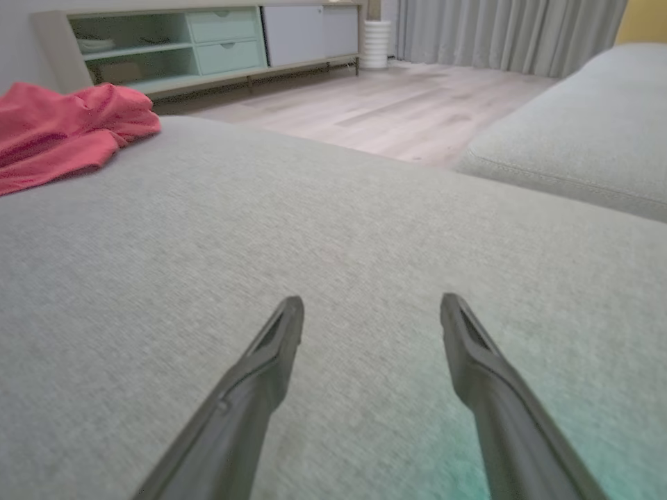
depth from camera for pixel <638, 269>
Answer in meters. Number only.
0.17
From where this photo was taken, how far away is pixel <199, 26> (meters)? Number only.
1.88
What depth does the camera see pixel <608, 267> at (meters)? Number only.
0.17
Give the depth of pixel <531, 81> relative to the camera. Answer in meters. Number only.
2.58
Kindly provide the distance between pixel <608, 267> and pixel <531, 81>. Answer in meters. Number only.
3.07
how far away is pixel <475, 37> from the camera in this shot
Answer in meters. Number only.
3.07
